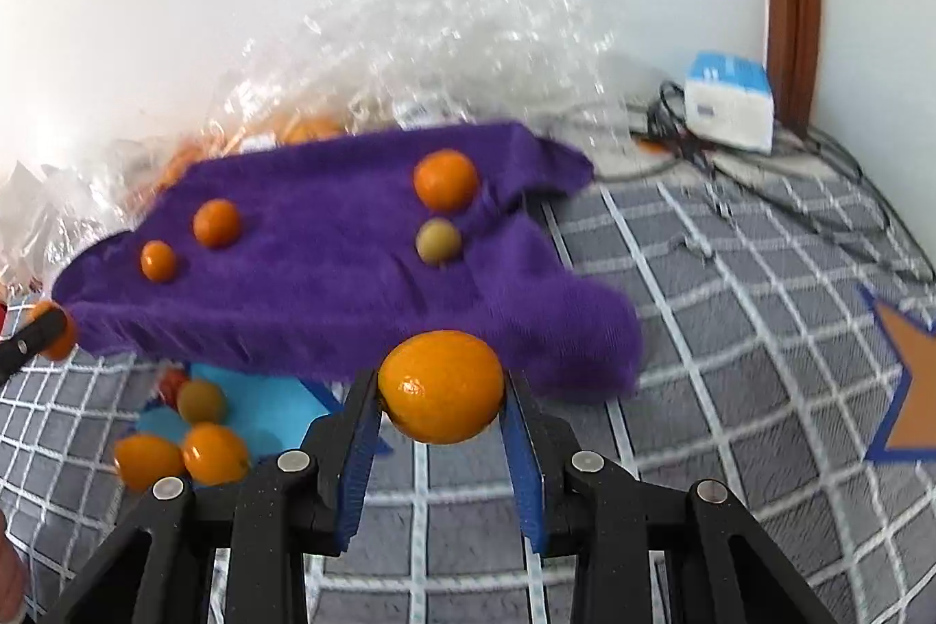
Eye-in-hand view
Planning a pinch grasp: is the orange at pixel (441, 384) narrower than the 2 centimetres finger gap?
no
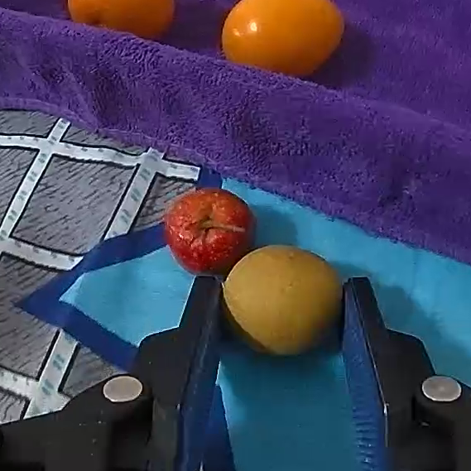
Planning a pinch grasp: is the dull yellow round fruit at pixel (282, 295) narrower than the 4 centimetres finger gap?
yes
